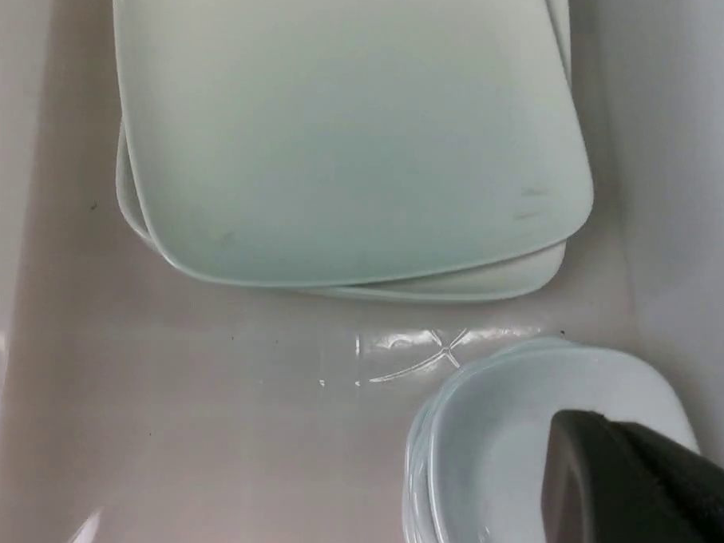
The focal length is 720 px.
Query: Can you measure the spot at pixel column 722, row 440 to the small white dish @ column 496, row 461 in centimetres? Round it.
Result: 11 cm.
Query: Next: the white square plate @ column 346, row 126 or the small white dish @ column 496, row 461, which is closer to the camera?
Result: The small white dish.
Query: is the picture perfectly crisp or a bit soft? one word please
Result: soft
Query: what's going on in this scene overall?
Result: white dishes with rounded corners are stacked on a pale, glossy surface, with a bigger stack at the top and a smaller one at the lower right. a dark gripper part pokes in at the bottom right corner, over the smaller stack.
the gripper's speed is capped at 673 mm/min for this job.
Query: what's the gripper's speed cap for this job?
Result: the gripper's speed is capped at 673 mm/min.
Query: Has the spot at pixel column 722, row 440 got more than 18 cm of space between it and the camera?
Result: Yep.
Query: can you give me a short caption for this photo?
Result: two stacks of white dishes on a pale, shiny surface, seen from above.
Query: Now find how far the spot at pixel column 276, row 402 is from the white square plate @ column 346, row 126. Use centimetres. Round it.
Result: 16 cm.
